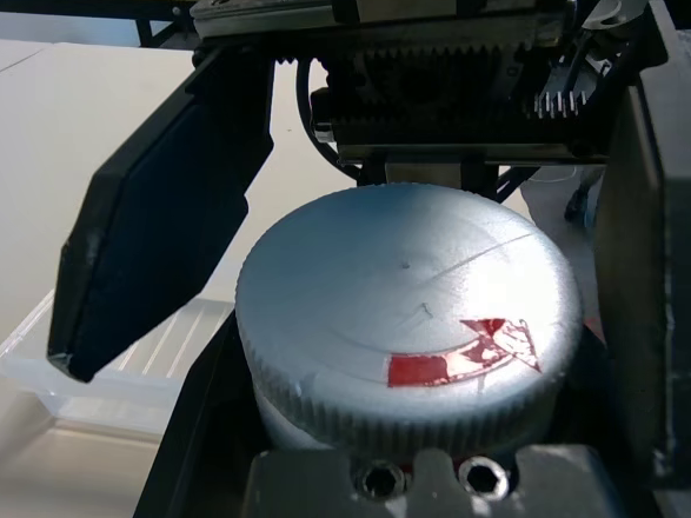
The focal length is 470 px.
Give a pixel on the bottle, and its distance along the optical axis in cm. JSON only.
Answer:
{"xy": [286, 432], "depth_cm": 7.6}

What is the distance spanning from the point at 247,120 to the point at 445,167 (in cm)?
5.3

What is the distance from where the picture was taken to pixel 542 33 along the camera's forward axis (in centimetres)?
10.0

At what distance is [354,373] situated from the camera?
0.223 feet

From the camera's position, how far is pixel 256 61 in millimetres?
115

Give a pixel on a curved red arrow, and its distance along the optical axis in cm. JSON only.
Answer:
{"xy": [467, 354], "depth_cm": 6.9}

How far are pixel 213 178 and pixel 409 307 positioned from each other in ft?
0.177

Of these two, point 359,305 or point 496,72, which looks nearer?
point 359,305

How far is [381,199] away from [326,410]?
0.150ft

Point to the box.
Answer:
[107, 372]

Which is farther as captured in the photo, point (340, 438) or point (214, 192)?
point (214, 192)

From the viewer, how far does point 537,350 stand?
69mm

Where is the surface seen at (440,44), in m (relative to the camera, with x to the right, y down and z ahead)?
(0.022, -0.049, 0.106)

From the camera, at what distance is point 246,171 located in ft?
0.375

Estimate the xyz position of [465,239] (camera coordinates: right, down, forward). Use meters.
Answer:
(0.022, -0.004, 0.086)

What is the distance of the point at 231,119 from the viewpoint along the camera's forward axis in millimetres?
108

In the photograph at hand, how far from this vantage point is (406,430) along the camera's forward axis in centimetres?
6.5

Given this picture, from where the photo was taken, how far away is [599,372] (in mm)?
79
